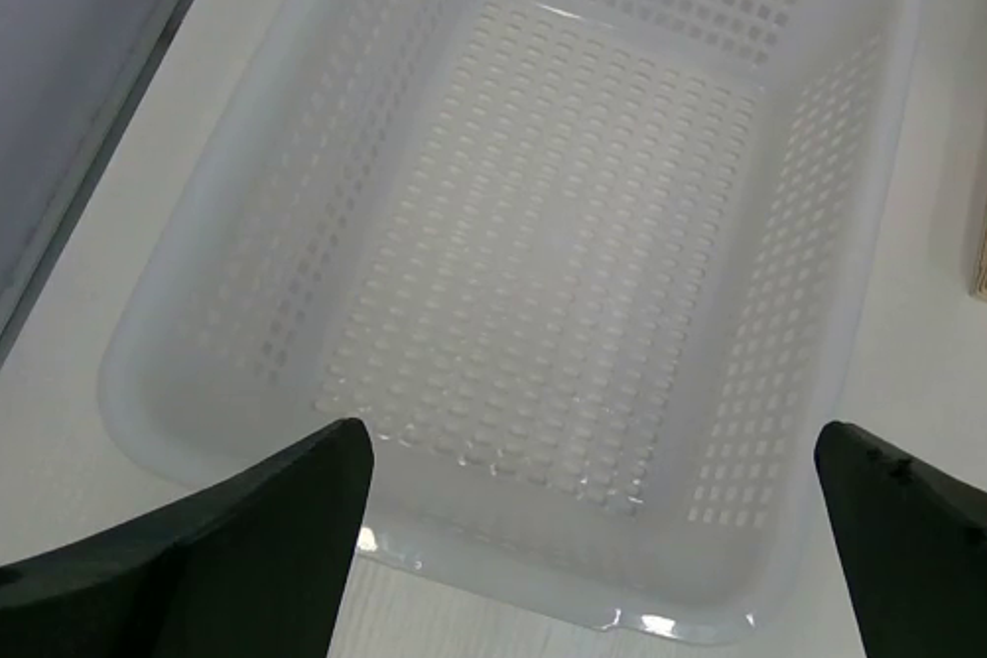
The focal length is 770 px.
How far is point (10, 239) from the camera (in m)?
0.383
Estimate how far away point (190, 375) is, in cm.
28.4
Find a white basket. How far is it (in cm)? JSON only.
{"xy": [530, 205], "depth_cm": 41.8}
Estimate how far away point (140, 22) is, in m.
0.417
